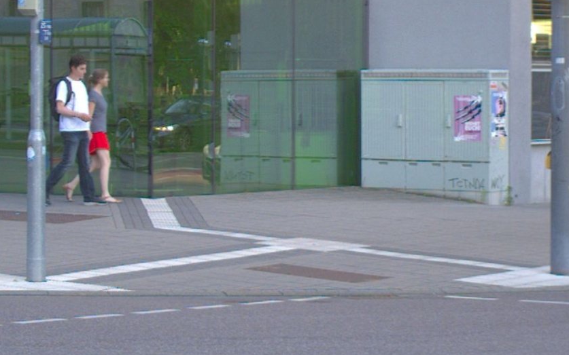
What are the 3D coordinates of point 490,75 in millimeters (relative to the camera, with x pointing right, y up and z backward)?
(2698, 1337, -30572)

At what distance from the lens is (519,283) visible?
69.0ft

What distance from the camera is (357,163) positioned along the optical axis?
31983 millimetres

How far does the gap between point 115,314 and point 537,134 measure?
564 inches

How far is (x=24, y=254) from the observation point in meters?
21.8

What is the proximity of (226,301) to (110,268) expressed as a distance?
2204mm

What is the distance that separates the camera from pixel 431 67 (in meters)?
31.1

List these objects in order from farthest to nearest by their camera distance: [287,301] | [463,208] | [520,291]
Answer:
[463,208] > [520,291] > [287,301]

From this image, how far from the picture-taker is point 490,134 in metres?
30.6

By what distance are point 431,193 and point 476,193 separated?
1.94 feet

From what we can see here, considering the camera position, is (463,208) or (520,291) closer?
(520,291)

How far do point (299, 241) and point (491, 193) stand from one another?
24.7 feet

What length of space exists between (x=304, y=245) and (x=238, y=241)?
0.71m

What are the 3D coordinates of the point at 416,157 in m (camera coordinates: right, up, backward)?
(1.77, 0.26, -31.29)

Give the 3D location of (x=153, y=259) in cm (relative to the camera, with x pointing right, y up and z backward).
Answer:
(-121, -76, -2166)

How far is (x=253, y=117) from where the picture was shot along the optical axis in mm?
32726

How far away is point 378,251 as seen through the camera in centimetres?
2290

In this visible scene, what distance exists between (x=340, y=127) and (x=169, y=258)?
1067cm

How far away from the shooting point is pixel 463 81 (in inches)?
1214

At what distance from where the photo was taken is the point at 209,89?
2887cm

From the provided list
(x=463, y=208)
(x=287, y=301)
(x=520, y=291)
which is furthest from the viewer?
(x=463, y=208)

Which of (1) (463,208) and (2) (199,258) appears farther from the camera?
(1) (463,208)

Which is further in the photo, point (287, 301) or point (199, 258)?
point (199, 258)
